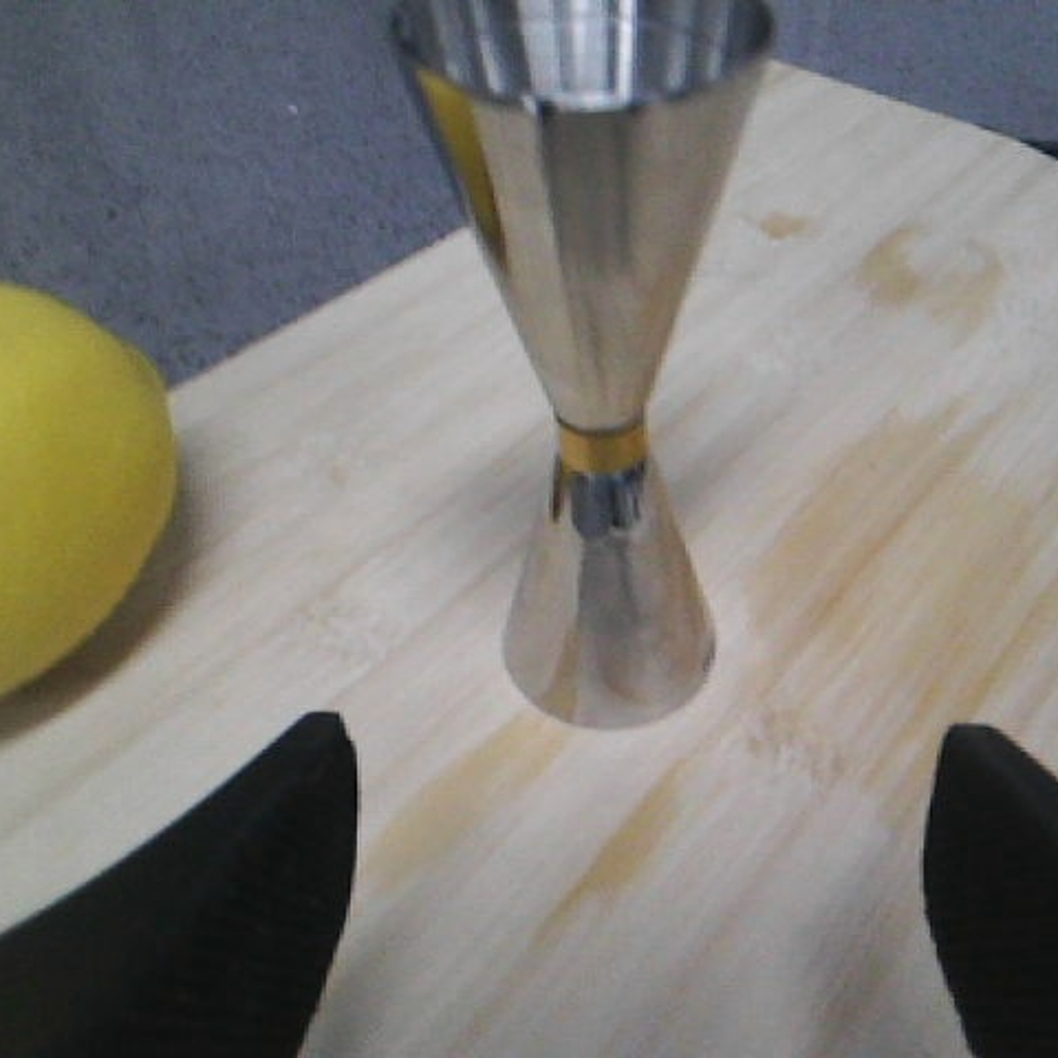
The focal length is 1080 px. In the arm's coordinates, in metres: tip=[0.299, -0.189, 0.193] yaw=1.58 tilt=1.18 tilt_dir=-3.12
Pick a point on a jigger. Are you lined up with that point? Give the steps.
Jigger: at (585, 333)
Going straight down, the gripper lands at: (644, 1028)
Gap right in the image ≈ -0.009 m
Gap up in the image ≈ 0.057 m
Image right, in the arm's axes = (cos(yaw), sin(yaw)) = (cos(1.58), sin(1.58)) = (-0.009, 1.000)
Image up, in the arm's axes = (-sin(yaw), cos(yaw)) = (-1.000, -0.009)
Move = gap right × image right + gap up × image up = -0.009 × (-0.009, 1.000) + 0.057 × (-1.000, -0.009) = (-0.057, -0.010) m
New position = tip + move = (0.299, -0.189) + (-0.057, -0.010) = (0.242, -0.199) m
Length of the move = √((-0.057)² + (-0.010)²) = 0.058 m
Lined up (within 0.02 m)? 0.058 ≥ 0.02, so no
